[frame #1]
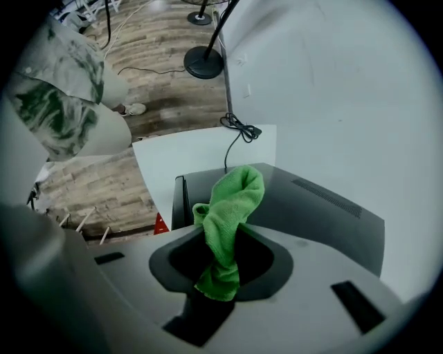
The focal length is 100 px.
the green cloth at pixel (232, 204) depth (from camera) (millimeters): 101
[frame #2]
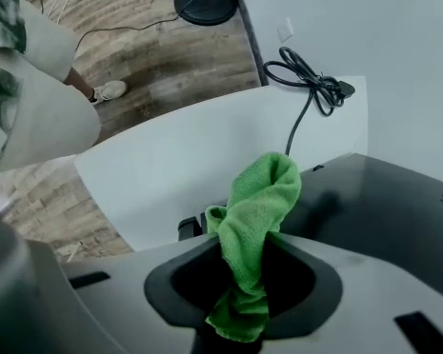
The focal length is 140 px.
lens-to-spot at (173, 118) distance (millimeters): 180
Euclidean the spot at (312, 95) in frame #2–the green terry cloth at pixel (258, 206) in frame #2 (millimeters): 229
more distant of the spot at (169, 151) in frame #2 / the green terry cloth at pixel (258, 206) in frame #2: spot at (169, 151) in frame #2
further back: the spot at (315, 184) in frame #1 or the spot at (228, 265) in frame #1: spot at (315, 184) in frame #1
